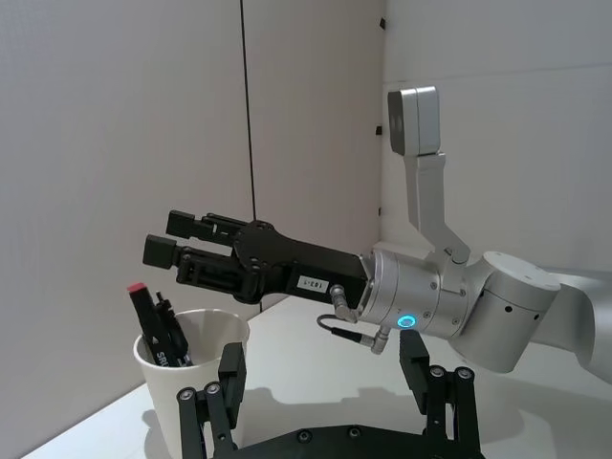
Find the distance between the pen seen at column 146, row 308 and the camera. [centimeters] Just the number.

27.8

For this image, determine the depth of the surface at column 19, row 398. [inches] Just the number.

12.6

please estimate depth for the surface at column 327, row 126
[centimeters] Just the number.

63.9

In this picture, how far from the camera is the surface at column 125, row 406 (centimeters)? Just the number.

38.3

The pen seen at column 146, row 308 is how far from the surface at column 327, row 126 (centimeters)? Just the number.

45.3

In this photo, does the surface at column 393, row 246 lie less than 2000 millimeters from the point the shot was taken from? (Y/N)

Y

